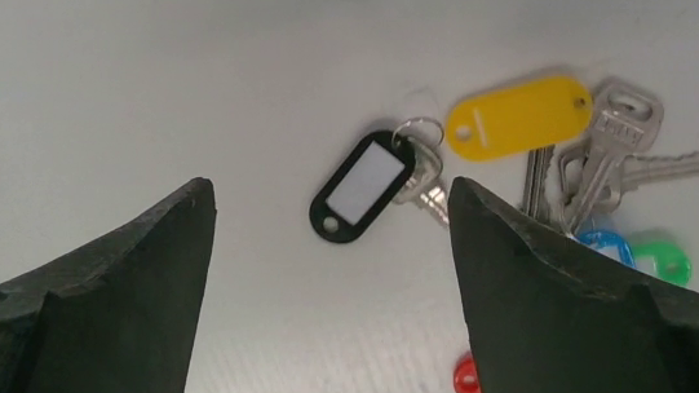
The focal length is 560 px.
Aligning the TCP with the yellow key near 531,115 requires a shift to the right.
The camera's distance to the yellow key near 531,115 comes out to 19.2cm.
